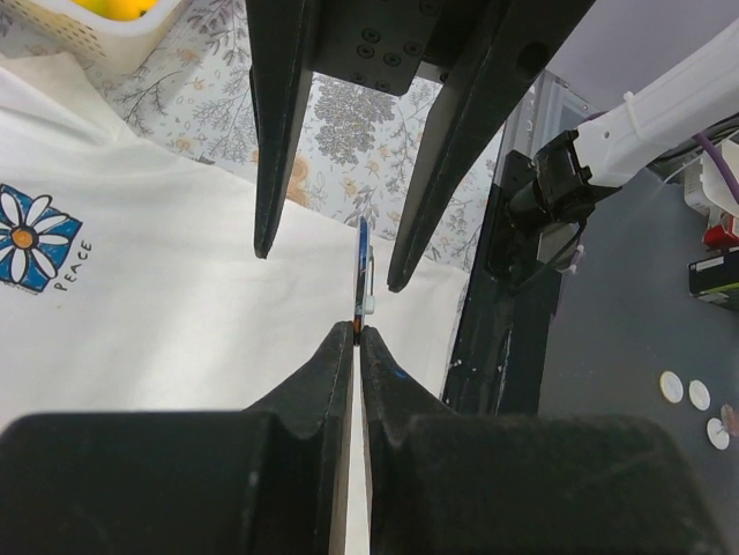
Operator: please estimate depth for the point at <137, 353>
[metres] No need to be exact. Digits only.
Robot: 0.39
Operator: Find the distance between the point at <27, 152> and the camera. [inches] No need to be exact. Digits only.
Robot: 16
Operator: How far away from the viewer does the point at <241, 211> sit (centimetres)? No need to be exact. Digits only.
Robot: 47
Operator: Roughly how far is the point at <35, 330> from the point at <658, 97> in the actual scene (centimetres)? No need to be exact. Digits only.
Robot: 57
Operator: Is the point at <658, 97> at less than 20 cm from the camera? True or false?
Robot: false
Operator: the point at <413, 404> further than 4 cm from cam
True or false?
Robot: true
